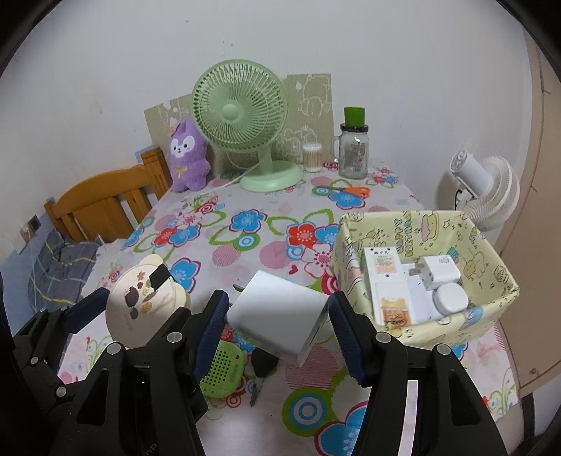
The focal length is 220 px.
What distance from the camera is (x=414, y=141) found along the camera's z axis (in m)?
0.563

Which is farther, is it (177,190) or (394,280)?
(177,190)

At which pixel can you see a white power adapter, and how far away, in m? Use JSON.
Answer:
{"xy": [277, 316], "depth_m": 0.103}

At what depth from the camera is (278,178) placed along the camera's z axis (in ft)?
1.710

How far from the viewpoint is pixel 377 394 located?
4.7cm

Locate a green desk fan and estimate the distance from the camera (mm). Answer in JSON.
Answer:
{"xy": [242, 116], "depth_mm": 364}

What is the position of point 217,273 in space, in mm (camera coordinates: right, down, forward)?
(-97, 52, 328)

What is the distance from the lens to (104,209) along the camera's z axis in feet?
2.321

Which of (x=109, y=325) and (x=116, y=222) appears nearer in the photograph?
(x=109, y=325)

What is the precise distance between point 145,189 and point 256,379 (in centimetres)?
76.5

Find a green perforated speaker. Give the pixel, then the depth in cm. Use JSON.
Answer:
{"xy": [223, 368], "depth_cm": 20.3}

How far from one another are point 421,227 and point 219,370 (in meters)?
0.302

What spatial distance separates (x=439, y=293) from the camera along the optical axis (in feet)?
0.701

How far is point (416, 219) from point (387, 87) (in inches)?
20.06

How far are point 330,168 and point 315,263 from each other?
0.375 metres

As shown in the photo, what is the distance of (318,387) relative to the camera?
0.184m

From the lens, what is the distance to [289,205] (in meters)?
0.452

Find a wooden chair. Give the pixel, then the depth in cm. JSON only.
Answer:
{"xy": [102, 203], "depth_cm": 68.9}

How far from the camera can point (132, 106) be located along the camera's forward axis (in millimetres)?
492

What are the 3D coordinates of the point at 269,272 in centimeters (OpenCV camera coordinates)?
(-1.5, 4.7, 31.9)

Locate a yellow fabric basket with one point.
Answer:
(354,239)

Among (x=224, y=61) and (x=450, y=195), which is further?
(x=450, y=195)

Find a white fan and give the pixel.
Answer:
(484, 182)
